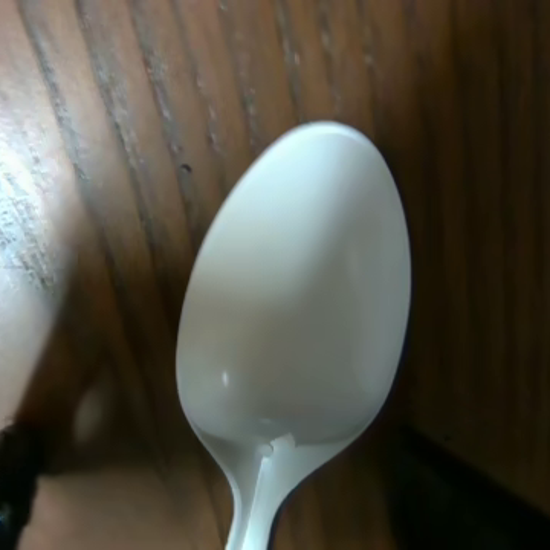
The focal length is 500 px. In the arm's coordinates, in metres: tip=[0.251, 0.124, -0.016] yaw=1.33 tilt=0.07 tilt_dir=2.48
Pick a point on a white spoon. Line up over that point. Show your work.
White spoon: at (294, 320)
Where the gripper would land: (199, 451)
Error right in the picture: about 0.016 m
Error up in the picture: about 0.029 m
Picture right, in the arm's axes = (cos(yaw), sin(yaw)) = (cos(1.33), sin(1.33)) = (0.238, 0.971)
Picture up, in the arm's axes = (-sin(yaw), cos(yaw)) = (-0.971, 0.238)
Move = error right * picture right + error up * picture up = 0.016 * (0.238, 0.971) + 0.029 * (-0.971, 0.238) = (-0.024, 0.022) m
New position = tip + move = (0.251, 0.124) + (-0.024, 0.022) = (0.227, 0.146) m
Distance to move = sqrt((-0.024)^2 + 0.022^2) = 0.033 m
Already lined up (within 0.02 m)? 0.033 >= 0.02, so no
